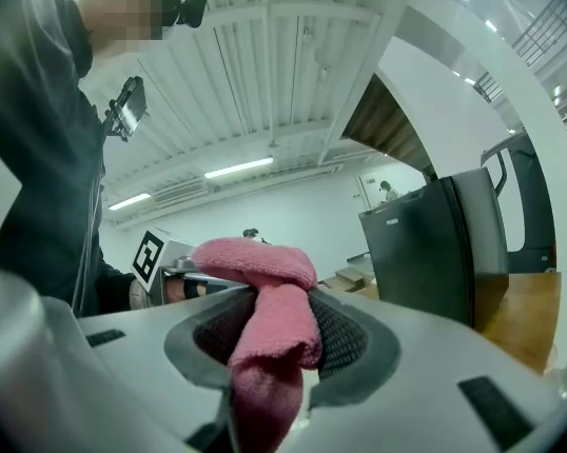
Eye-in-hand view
### Determine whether the surface at column 384, row 92 is positioned farther from the camera than the surface at column 285, row 229.
no

### camera distance: the surface at column 371, row 135 less than the surface at column 302, row 213?
yes

### Given 1m, is the surface at column 141, row 205 nearer the camera than that?
no

